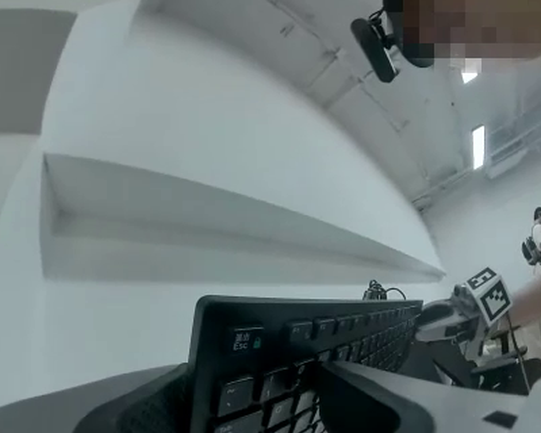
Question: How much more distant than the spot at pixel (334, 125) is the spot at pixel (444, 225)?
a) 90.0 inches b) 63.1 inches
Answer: a

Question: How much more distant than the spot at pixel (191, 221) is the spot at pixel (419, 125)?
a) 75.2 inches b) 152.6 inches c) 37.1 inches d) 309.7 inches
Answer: a

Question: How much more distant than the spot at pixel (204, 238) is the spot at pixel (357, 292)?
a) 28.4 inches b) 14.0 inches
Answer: b

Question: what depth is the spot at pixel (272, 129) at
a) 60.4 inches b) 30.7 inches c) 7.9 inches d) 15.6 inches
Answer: b

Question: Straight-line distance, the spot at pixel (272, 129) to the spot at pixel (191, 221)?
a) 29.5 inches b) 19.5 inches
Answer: b

